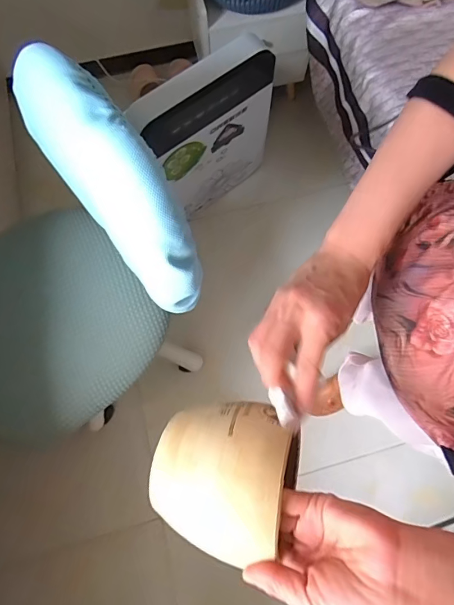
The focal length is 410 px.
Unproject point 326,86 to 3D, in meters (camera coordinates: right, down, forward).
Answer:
(0.272, -0.588, 1.034)

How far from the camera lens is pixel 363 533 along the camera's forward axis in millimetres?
290

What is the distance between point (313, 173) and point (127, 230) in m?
1.11

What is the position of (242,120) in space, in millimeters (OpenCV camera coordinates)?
(39, -454, 967)

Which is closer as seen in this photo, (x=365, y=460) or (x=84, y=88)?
(x=84, y=88)

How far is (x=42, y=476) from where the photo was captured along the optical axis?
1.35 m

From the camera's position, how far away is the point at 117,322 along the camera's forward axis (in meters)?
0.84

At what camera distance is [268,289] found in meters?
1.45

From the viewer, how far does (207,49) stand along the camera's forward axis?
40.71 inches

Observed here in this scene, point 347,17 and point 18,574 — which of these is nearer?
point 347,17

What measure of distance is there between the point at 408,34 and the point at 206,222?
0.78m

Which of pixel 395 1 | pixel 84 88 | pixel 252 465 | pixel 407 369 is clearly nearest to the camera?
pixel 252 465

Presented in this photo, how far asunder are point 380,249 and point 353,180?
0.82 m

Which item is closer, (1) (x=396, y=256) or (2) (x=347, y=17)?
(1) (x=396, y=256)

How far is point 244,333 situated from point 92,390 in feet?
2.03

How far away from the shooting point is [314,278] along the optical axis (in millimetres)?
344

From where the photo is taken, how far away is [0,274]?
2.745 ft

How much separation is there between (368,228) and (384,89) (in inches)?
26.22

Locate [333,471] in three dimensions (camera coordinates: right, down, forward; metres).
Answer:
(0.303, 0.461, 1.250)

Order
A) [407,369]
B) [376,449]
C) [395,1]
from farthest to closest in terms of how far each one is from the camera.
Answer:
1. [376,449]
2. [395,1]
3. [407,369]

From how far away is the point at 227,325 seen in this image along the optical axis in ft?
4.45

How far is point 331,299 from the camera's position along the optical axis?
32.9cm

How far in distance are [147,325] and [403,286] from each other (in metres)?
0.56
